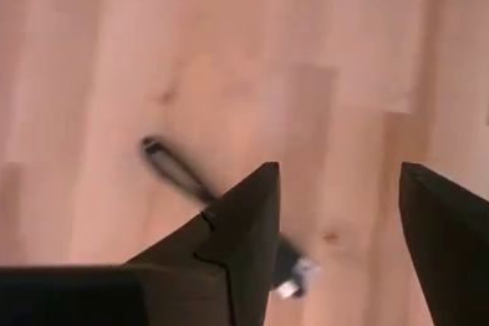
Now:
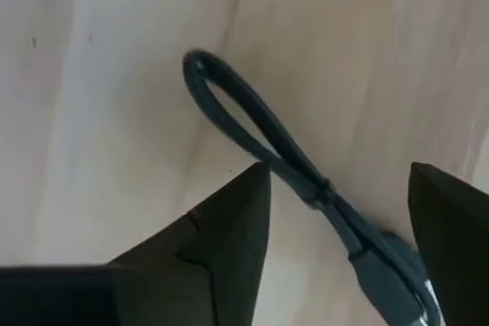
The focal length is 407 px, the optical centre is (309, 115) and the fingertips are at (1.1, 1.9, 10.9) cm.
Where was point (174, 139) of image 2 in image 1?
[142, 194]
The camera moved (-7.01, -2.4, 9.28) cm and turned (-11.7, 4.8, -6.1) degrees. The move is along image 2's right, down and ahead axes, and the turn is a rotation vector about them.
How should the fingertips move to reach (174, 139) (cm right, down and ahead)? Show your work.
Match in image 1: (142, 194)
Lens distortion: small
Without the rotation = (142, 194) rotated by (11.7, -4.8, 6.1) degrees = (100, 91)
Disparity in x = 100 − 174 = -74 px
Pixels from centre = 100 − 309 = -209 px
Depth = (focal length × move right − pixels from centre × move ahead) ÷ disparity = (407 × (-7.01) − (-209) × 9.28) ÷ (-74) = (-2853.07 − (-1939.52)) ÷ (-74) = -913.55 ÷ (-74) = 12.3 cm
Right of the camera = (x − centre x) × depth ÷ focal length = (174 − 309) × 12.3 ÷ 407 = -4.1 cm
Down from the camera = (y − centre y) × depth ÷ focal length = (139 − 115) × 12.3 ÷ 407 = 0.7 cm
From the fingertips = (right, down, depth) − fingertips = (-4.1, 0.7, 12.3) − (1.1, 1.9, 10.9) = (-5.2, -1.2, 1.4) cm
Between the fingers? no
